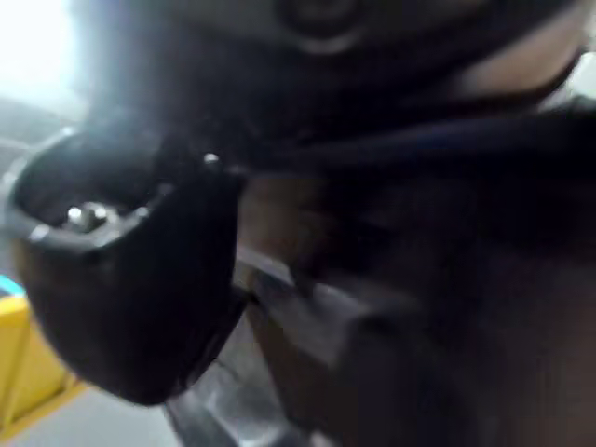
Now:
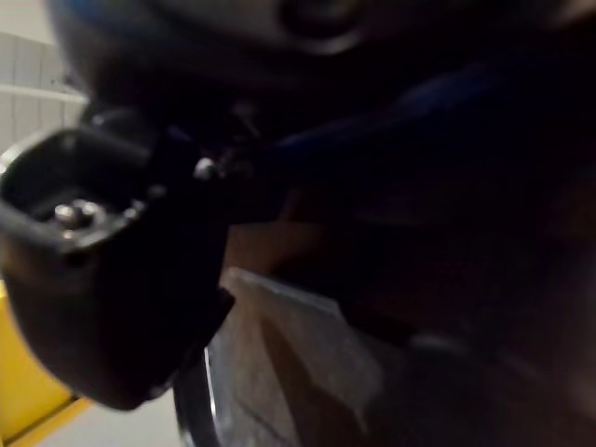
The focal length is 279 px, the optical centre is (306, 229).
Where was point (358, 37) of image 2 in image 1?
on the gripper
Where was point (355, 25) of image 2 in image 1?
on the gripper
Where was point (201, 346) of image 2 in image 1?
on the gripper
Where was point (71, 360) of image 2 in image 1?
on the gripper
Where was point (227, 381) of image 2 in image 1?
out of view
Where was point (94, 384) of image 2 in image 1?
on the gripper
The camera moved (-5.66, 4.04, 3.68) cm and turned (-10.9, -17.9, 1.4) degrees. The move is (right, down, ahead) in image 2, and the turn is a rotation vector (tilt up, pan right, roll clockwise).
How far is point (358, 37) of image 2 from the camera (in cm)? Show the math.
In image 1: it moves with the camera, so can't triangulate
Depth by eye ≈ 6.3 cm
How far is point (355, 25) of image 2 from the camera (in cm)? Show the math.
In image 1: it moves with the camera, so can't triangulate
Depth by eye ≈ 6.0 cm
